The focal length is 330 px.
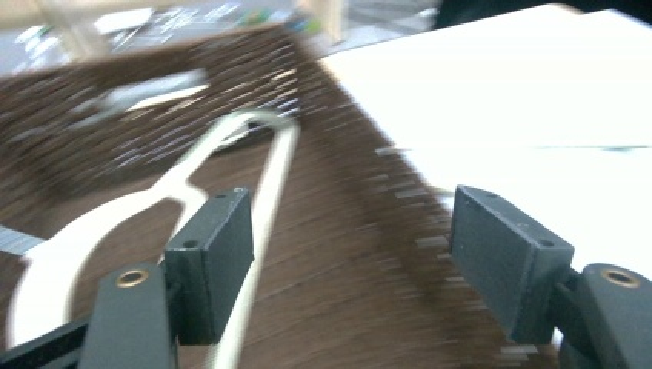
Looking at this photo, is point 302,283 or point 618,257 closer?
point 302,283

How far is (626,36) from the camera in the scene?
0.512 m

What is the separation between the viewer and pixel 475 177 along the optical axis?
33.3 centimetres

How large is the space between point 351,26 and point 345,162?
1756mm

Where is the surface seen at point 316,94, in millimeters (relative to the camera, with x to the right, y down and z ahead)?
(-10, -88, 324)

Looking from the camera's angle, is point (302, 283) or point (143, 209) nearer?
point (302, 283)

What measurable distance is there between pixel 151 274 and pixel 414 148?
324 mm

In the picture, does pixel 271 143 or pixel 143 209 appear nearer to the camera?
pixel 143 209

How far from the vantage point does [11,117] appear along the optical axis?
0.253m

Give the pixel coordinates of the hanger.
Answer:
(185, 180)

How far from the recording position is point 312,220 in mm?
292

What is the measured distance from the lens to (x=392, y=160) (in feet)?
0.775

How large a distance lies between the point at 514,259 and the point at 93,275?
0.294m

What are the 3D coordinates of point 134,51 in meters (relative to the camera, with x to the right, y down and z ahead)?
(-0.156, -0.108, 0.269)

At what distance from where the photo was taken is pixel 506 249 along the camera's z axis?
0.255ft

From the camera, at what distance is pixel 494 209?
0.278 ft

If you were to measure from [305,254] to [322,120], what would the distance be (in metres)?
0.134

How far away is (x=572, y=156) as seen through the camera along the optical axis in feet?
1.155
